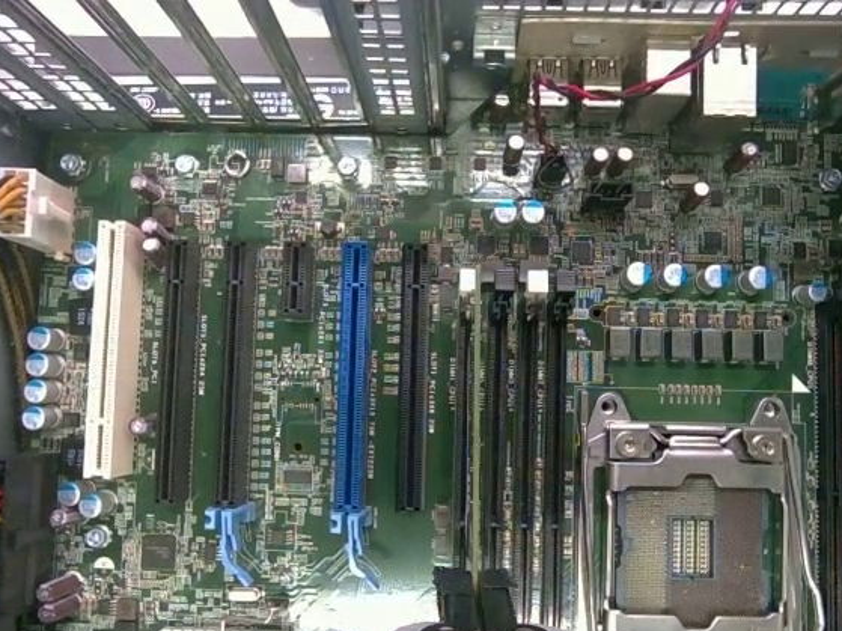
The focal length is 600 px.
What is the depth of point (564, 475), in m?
0.20
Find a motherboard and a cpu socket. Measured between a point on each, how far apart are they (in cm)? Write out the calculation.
Motherboard: at (265, 211), depth ≈ 21.1 cm
Cpu socket: at (695, 542), depth ≈ 20.0 cm
Difference across the image ≈ 18.8 cm
Depth difference = 21.1 - 20.0 = 1.1 cm
Straight-line distance = √(difference across the image² + depth difference²) = √(18.8² + 1.1²) = 18.8 cm
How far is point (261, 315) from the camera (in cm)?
20.9
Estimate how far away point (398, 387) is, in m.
0.21
